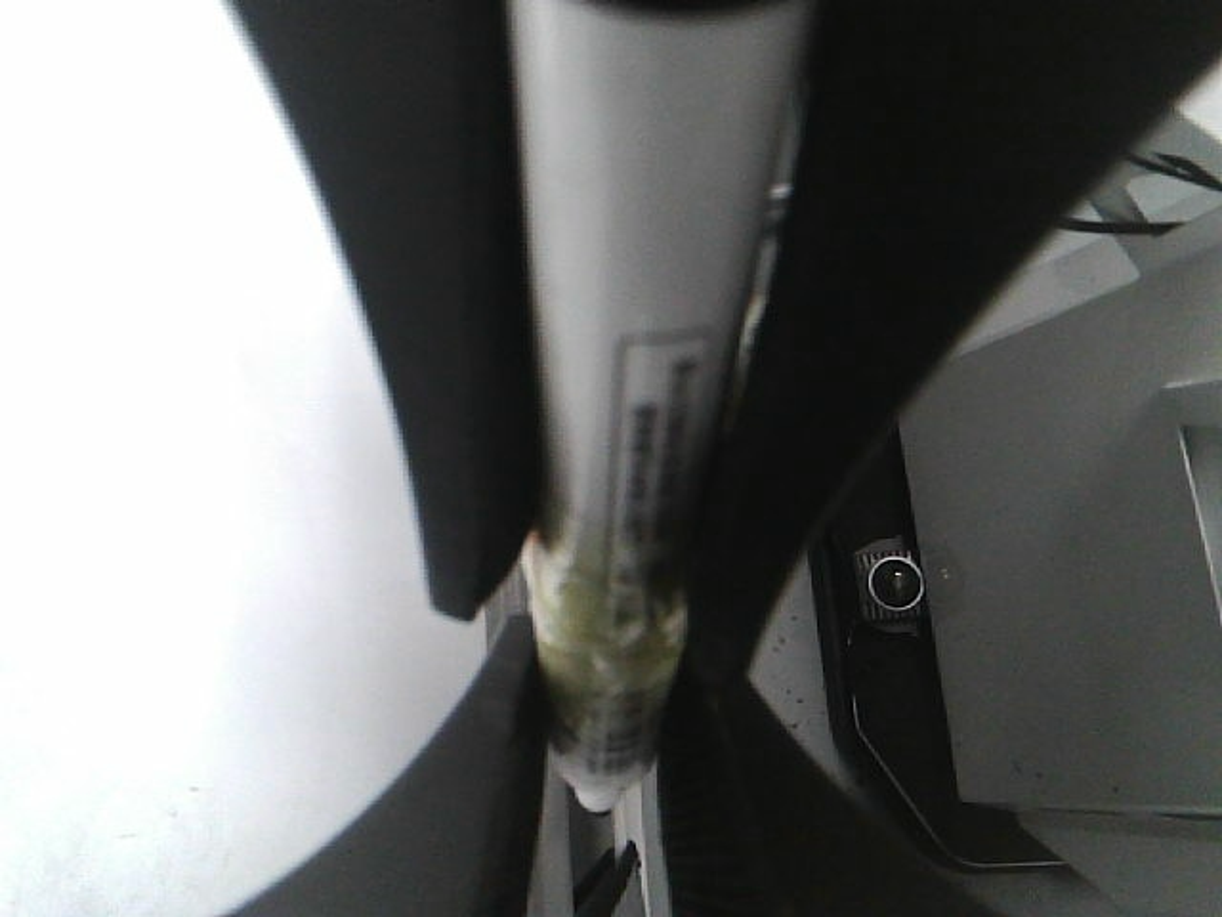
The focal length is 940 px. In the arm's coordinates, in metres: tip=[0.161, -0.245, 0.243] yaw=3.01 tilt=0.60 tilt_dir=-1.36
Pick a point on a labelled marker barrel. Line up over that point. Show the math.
Labelled marker barrel: at (640, 344)
Where the gripper would land: (608, 688)
Offset right in the image ~ 0.014 m
Offset up in the image ~ 0.026 m
Image right, in the arm's axes = (cos(yaw), sin(yaw)) = (cos(3.01), sin(3.01)) = (-0.991, 0.131)
Image up, in the arm's axes = (-sin(yaw), cos(yaw)) = (-0.131, -0.991)
Move = offset right * image right + offset up * image up = 0.014 * (-0.991, 0.131) + 0.026 * (-0.131, -0.991) = (-0.017, -0.024) m
Target = tip + move = (0.161, -0.245) + (-0.017, -0.024) = (0.144, -0.269) m
Distance to move = sqrt((-0.017)**2 + (-0.024)**2) = 0.029 m
Lined up to begin with (within 0.02 m)? 0.029 >= 0.02, so no
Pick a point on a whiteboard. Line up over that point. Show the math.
Whiteboard: at (193, 478)
Where the gripper would land: (608, 688)
Offset right in the image ~ -0.111 m
Offset up in the image ~ 0.036 m
Image right, in the arm's axes = (cos(yaw), sin(yaw)) = (cos(3.01), sin(3.01)) = (-0.991, 0.131)
Image up, in the arm's axes = (-sin(yaw), cos(yaw)) = (-0.131, -0.991)
Move = offset right * image right + offset up * image up = -0.111 * (-0.991, 0.131) + 0.036 * (-0.131, -0.991) = (0.105, -0.050) m
Target = tip + move = (0.161, -0.245) + (0.105, -0.050) = (0.266, -0.295) m
Distance to move = sqrt(0.105**2 + (-0.050)**2) = 0.116 m
Lined up to begin with (within 0.02 m)? 0.116 >= 0.02, so no
